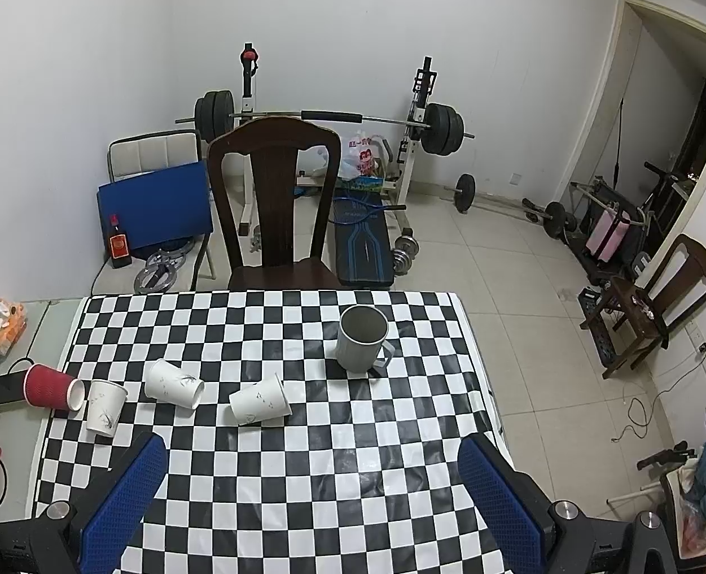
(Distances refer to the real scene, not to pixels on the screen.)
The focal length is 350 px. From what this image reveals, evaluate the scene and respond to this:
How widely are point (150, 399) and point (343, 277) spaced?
1.274 meters

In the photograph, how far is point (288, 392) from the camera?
58.8 centimetres

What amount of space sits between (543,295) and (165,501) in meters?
2.310

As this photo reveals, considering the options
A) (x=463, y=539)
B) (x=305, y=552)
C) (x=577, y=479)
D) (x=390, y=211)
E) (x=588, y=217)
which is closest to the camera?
(x=305, y=552)

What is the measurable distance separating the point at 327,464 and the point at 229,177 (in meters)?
2.378

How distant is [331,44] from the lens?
178.2 cm

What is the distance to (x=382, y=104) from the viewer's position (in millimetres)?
2125

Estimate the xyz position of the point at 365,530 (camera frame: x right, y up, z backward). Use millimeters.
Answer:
(29, -367, -437)

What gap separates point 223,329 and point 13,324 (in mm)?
555

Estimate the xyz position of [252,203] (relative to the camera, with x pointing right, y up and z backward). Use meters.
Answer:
(-0.671, 0.584, -2.270)

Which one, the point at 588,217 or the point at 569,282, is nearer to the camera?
the point at 569,282

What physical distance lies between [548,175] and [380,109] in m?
1.599

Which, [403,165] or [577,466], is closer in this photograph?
[577,466]

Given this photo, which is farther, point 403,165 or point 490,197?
point 490,197

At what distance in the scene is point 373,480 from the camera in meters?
0.498

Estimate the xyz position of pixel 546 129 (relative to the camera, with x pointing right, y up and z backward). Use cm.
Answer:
(157.5, 130.9, -228.2)

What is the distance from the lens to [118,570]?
1.002 feet

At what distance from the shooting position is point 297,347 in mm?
658

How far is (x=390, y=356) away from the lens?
0.648 metres

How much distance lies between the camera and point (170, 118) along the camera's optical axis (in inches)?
68.99

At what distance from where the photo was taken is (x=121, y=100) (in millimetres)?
1127

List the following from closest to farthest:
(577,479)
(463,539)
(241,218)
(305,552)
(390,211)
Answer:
(305,552) → (463,539) → (577,479) → (241,218) → (390,211)

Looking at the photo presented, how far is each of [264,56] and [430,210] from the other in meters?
1.588
